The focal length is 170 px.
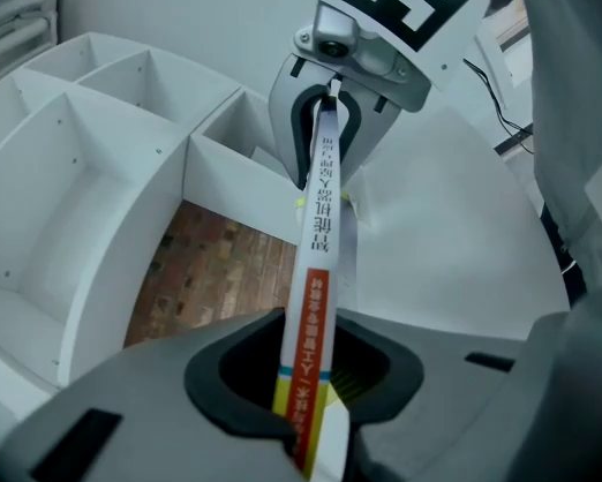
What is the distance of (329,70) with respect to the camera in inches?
3.33

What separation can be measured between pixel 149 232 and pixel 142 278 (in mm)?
135

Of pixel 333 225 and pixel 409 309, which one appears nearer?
pixel 333 225

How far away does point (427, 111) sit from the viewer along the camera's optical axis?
1.247ft

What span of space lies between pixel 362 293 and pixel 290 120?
1.350 ft

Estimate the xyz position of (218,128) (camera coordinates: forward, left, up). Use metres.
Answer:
(0.344, 0.200, 0.268)

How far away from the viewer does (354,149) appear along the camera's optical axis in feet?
0.40

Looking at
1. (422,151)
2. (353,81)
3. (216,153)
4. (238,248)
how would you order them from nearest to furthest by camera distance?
(353,81) < (216,153) < (422,151) < (238,248)

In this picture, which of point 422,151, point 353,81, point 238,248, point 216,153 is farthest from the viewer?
point 238,248

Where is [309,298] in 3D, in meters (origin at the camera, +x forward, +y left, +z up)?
(0.080, -0.004, -0.027)

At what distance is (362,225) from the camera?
46.5 centimetres

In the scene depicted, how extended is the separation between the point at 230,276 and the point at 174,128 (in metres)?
0.42

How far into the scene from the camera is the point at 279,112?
11.0 cm

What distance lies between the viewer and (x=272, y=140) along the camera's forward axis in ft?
1.68

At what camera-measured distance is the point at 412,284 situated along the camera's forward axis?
0.33m

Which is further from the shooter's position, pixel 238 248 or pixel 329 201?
pixel 238 248

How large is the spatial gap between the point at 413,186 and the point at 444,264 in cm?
22.4

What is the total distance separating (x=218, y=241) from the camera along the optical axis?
536 mm

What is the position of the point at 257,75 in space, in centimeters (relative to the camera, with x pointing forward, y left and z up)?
(34.9, 12.0, 45.4)

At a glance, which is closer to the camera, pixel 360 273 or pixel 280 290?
pixel 360 273

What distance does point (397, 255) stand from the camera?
380 mm

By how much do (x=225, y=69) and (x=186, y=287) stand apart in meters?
0.63

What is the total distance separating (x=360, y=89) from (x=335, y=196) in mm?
81
